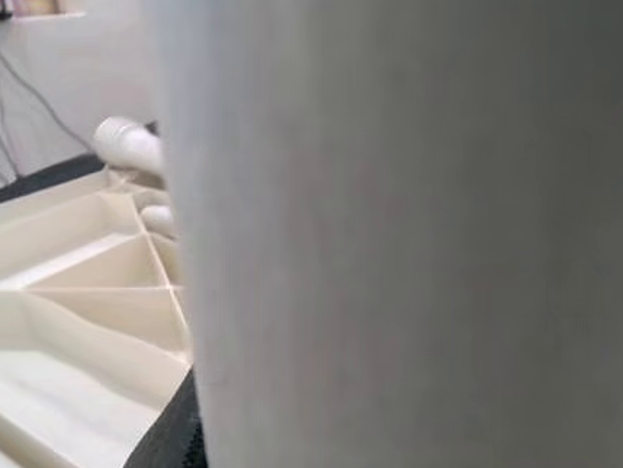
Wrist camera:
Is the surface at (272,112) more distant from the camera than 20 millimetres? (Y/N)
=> Y.
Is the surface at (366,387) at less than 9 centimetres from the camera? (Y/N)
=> Y.
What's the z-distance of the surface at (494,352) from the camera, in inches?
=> Approx. 2.0 inches.
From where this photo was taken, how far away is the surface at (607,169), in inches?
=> Approx. 1.8 inches.
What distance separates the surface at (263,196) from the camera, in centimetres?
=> Approx. 5.2 centimetres.
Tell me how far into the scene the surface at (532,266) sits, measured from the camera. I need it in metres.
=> Approx. 0.048 metres.
